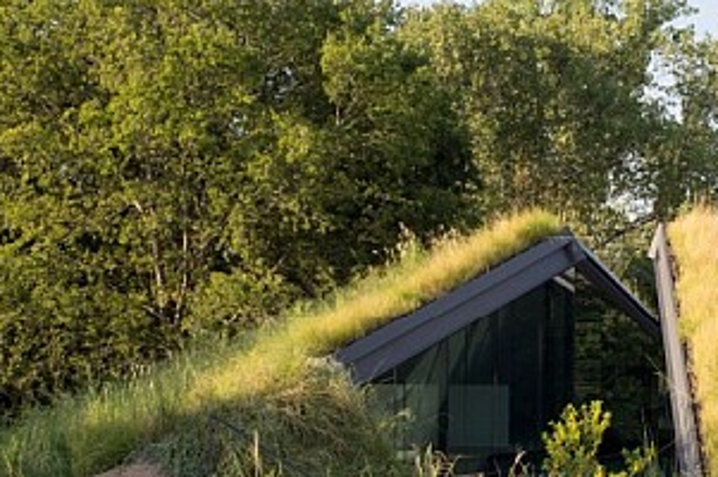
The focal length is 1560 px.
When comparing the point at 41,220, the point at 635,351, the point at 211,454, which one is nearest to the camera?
the point at 211,454

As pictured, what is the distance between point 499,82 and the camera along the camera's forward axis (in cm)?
3841

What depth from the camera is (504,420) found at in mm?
15371

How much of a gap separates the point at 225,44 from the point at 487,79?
20.1 metres

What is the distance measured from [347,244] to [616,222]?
1880cm

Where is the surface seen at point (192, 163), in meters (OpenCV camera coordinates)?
(-2.09, -0.94, 19.97)

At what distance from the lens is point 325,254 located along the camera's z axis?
20.1m

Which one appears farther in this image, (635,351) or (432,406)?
(635,351)

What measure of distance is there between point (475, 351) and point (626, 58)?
98.5 ft

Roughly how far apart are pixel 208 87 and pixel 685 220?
6.19 m

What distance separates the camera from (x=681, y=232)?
55.9 ft

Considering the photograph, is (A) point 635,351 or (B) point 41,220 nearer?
(A) point 635,351

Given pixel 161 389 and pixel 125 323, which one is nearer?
pixel 161 389

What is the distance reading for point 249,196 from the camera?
62.5 feet

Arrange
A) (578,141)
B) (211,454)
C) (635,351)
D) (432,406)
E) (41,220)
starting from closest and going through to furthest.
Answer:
(211,454) < (432,406) < (635,351) < (41,220) < (578,141)

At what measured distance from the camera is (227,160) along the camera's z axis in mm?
19283

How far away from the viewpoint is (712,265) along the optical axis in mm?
15407

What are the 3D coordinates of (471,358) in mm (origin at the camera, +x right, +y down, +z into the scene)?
(1064, 1144, 14806)

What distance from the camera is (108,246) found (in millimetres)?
20850

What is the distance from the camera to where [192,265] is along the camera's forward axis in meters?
20.5

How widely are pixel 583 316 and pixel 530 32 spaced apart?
24178 mm

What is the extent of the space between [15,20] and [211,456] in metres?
10.7

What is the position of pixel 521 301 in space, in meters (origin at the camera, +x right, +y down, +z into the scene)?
(1.61, 0.63, 15.45)
